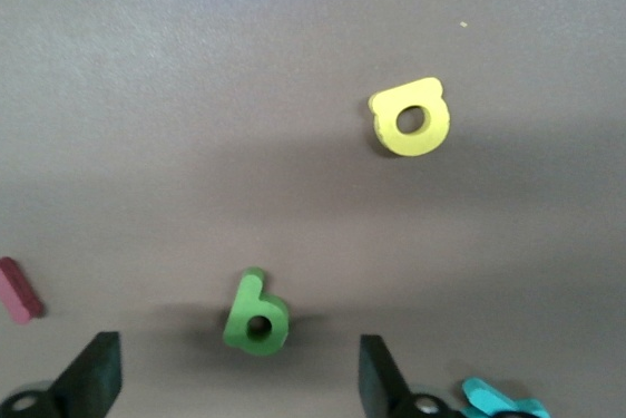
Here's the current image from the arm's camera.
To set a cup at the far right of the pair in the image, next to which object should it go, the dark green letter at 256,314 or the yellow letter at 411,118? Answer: The yellow letter.
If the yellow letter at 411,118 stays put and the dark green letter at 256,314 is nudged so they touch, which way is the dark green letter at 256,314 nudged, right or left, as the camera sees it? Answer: Right.
